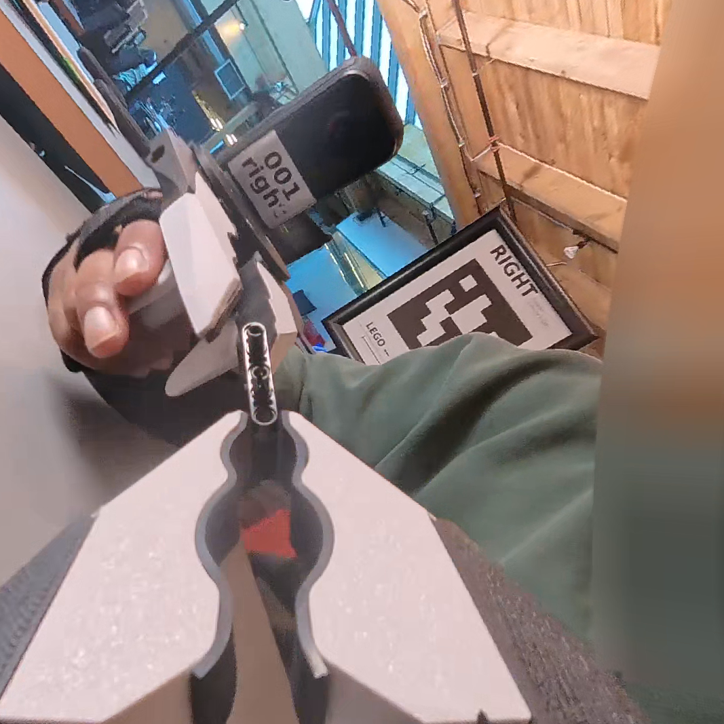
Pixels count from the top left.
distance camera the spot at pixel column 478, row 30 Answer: 5159 mm
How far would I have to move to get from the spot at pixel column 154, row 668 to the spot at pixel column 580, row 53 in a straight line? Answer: 4944 mm
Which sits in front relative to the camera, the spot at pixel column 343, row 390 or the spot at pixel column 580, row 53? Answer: the spot at pixel column 343, row 390
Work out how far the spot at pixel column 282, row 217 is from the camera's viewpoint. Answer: 307 mm
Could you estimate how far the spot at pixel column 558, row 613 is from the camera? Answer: 283 mm
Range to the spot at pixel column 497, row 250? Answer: 910 mm
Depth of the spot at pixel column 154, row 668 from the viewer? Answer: 60 mm
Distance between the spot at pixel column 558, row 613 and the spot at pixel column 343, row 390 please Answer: 243 mm
